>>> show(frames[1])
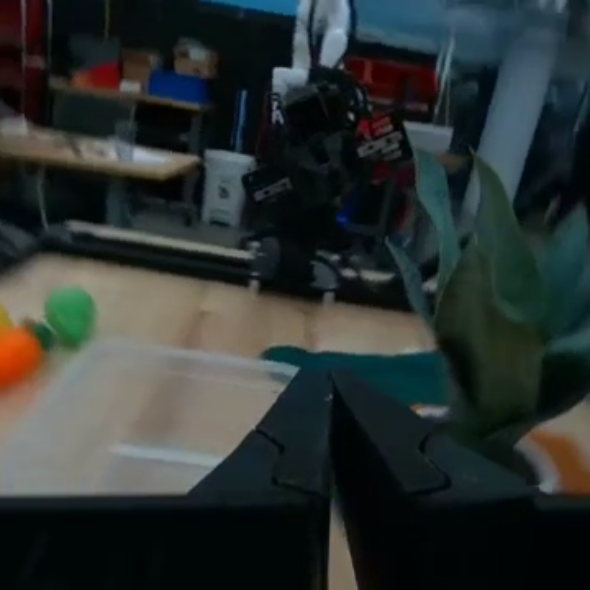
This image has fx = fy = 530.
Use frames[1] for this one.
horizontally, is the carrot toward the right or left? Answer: left
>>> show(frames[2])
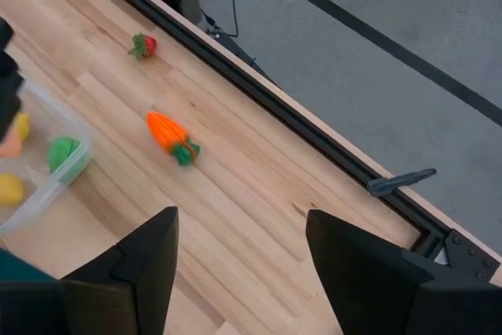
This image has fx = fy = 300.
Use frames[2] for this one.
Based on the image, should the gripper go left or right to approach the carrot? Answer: left
